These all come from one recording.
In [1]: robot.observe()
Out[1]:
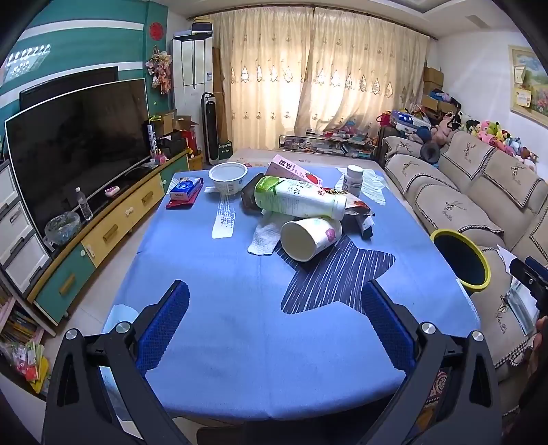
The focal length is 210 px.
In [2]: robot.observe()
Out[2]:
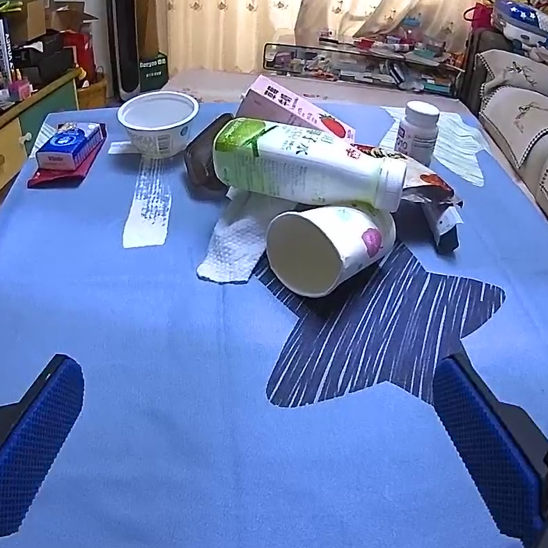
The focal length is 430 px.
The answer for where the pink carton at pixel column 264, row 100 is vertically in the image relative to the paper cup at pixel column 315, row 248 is up.
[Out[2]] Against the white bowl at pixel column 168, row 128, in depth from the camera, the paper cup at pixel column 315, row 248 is closer.
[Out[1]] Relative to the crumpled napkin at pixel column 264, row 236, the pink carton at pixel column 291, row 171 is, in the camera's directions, 5.4 cm to the right, 13.2 cm up and 6.9 cm forward.
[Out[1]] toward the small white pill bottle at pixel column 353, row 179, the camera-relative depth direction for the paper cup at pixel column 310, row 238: farther
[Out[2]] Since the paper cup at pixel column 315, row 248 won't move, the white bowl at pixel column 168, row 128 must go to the right in the image to meet it.
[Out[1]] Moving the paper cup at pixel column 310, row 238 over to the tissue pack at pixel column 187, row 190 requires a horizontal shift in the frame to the left.
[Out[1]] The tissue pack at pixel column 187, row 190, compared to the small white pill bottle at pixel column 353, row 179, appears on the left side in the image.
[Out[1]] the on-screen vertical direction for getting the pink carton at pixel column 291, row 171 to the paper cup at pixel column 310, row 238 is down
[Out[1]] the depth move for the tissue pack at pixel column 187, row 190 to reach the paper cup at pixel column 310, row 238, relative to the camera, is closer
